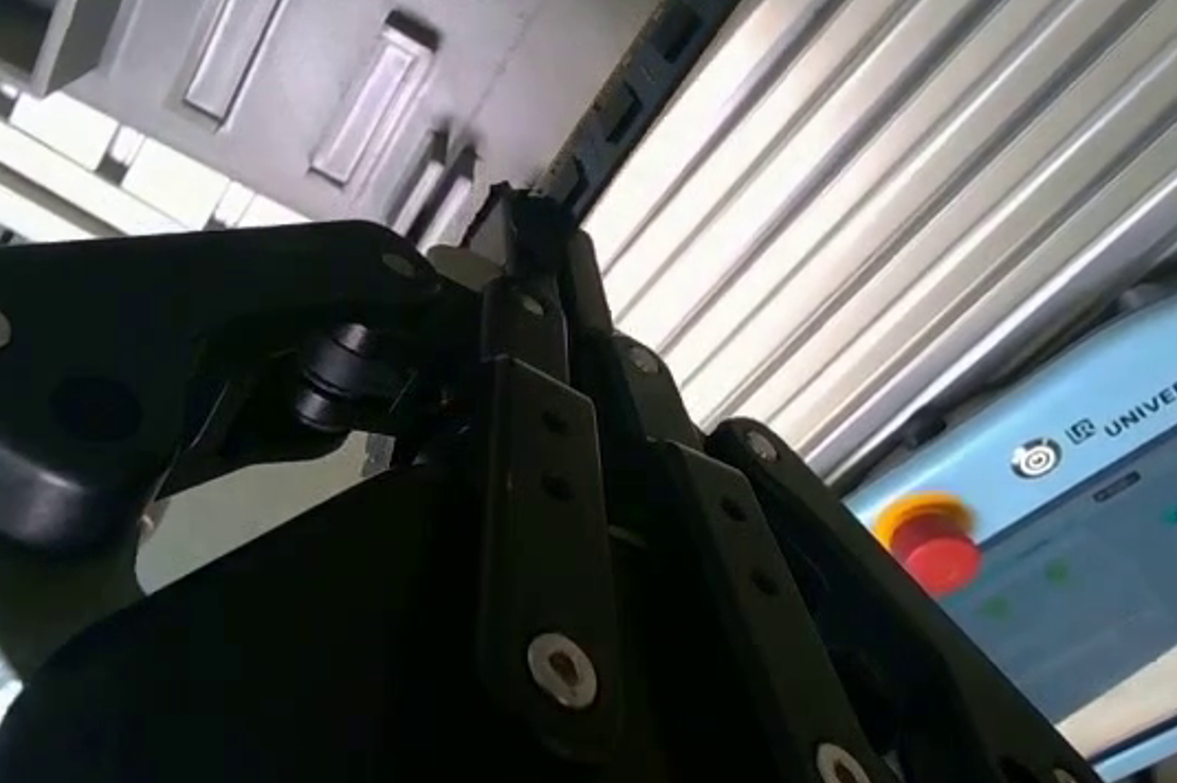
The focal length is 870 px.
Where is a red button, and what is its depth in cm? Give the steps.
Pixel: (938, 555)
Endpoints: (911, 519), (964, 586)
Span in pixels = √((964 − 911)² + (586 − 519)²) = 85 px
Actual span ≈ 3.1 cm
Depth = focal length × actual span / span in pixels = 870 × 3.1 / 85 = 31.7 cm
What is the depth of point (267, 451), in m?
0.100
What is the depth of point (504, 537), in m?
0.072
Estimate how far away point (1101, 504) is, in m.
0.329
